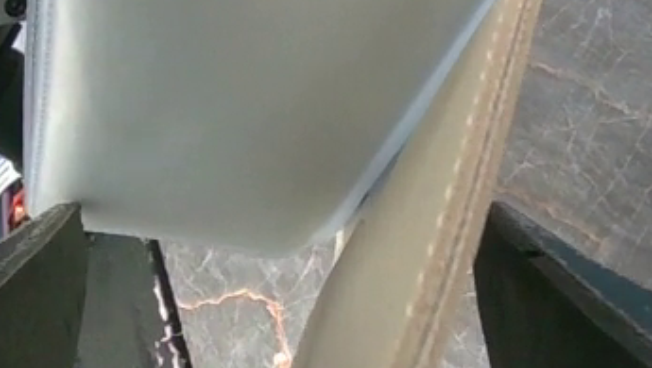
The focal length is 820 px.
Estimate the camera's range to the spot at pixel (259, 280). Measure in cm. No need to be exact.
37

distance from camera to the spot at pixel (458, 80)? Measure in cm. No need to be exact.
11

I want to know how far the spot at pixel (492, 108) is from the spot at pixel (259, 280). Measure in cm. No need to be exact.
28

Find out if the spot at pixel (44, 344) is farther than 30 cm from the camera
No

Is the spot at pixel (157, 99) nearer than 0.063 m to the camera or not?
No

